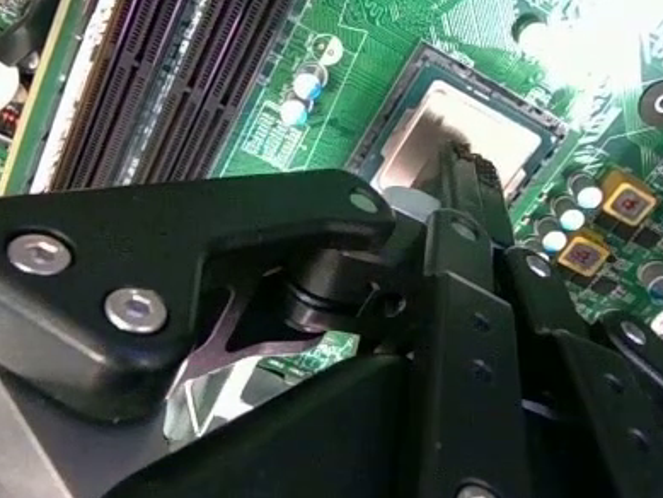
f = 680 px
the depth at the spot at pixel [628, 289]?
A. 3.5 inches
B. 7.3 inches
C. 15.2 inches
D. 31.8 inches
B
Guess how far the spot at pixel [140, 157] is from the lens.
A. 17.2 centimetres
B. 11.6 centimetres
A
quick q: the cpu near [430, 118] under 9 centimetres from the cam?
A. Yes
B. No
B
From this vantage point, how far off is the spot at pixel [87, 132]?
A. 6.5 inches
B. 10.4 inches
A
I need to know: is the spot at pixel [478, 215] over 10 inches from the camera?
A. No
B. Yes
A
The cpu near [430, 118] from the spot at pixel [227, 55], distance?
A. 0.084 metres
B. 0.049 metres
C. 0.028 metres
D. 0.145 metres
B
